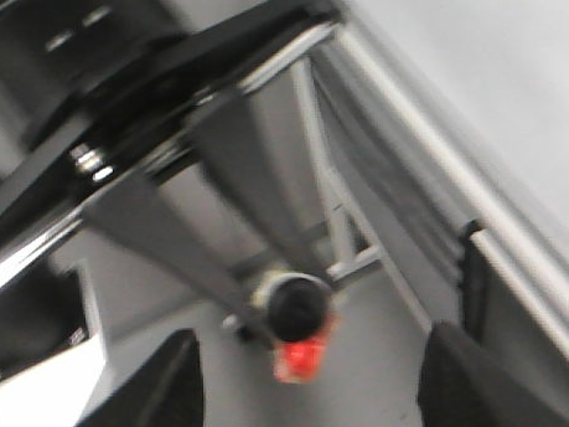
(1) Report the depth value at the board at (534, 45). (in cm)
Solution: Roughly 31.0 centimeters
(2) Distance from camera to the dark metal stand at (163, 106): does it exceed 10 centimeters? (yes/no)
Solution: Yes
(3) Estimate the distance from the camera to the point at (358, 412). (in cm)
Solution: Roughly 116.7 centimeters
